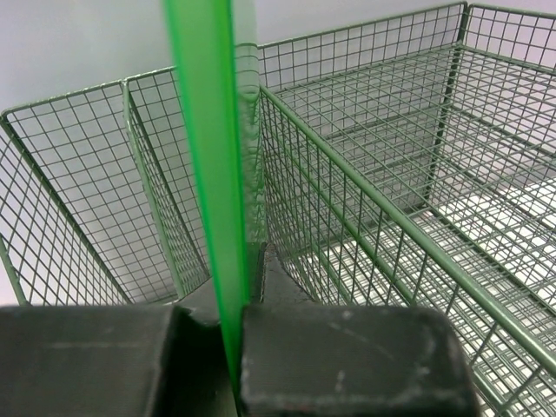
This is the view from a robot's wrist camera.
Where along the depth axis is the spot at pixel (287, 91), counting from the camera? Roughly is fine.
Answer:
30cm from the camera.
Give the depth of the spot at pixel (511, 254) relative to the camera. Roughly is fine.
Answer:
The camera is 39cm from the spot at pixel (511, 254).
what is distance of the spot at pixel (102, 110) to the camera
Roughly is fine.
Answer:
It's 27cm away.
What's the distance from my viewpoint to the spot at pixel (360, 48)? Roughly is fine.
Answer:
Estimated at 31cm.
Distance of the spot at pixel (385, 100) relative to the spot at pixel (511, 254)? Roughly is fine.
Answer:
My estimate is 23cm.
